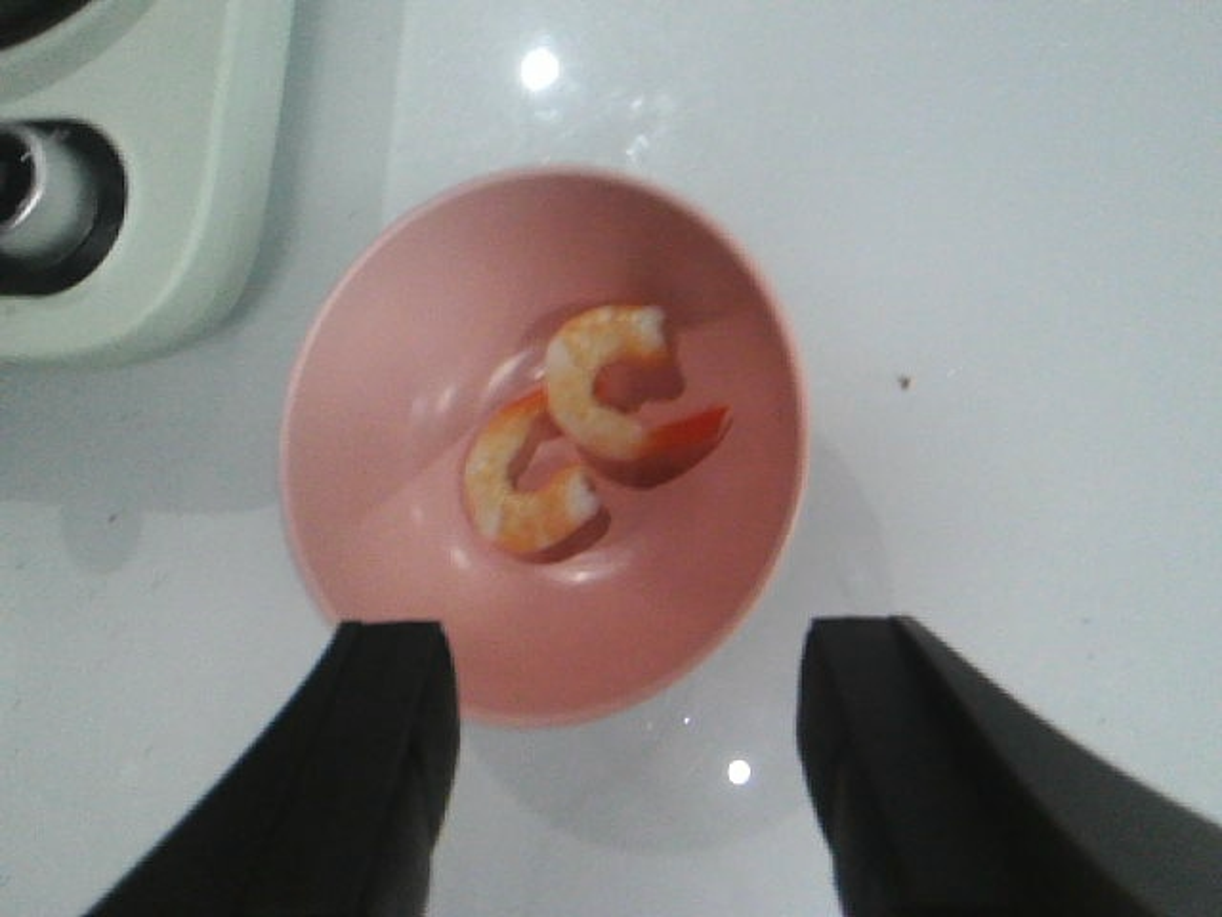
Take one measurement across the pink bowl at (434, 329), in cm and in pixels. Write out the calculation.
Physical size ~ 13.3 cm
Edges: (336, 287), (759, 592)
Size in pixels = sqrt((759 - 336)**2 + (592 - 287)**2) = 521 px
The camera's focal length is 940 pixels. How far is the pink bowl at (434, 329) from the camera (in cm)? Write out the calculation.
Depth = focal length * physical size / size in pixels = 940 * 13.3 / 521 = 24.0 cm
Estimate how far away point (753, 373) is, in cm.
24.6
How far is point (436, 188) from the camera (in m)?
0.311
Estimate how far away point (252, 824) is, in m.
0.079
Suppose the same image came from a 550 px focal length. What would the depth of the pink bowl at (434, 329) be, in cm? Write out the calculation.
Depth = focal length * physical size / size in pixels = 550 * 13.3 / 521 = 14.0 cm
